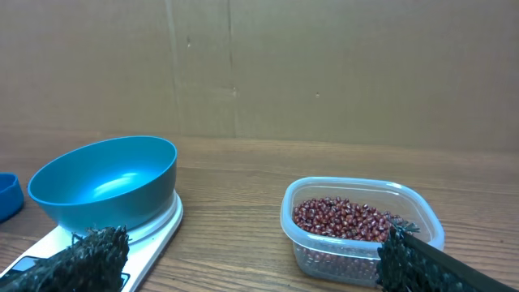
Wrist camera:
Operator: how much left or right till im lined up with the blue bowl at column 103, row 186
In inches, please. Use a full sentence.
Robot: The lateral move that lines the hand up with the blue bowl at column 103, row 186 is 9.0 inches left.
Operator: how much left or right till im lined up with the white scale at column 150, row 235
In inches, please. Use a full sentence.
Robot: The lateral move that lines the hand up with the white scale at column 150, row 235 is 5.2 inches left.
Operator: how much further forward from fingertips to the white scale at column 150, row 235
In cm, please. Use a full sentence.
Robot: Depth-wise, along the approach, the white scale at column 150, row 235 lies in front of the fingers by 17.4 centimeters.
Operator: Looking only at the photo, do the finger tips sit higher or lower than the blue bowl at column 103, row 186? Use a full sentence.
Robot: The finger tips are lower in the photo.
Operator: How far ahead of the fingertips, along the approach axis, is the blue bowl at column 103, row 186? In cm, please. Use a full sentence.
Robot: The approach depth from the fingertips to the blue bowl at column 103, row 186 is about 25.2 centimeters.
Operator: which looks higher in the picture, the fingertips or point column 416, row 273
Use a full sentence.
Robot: The fingertips are higher in the picture.
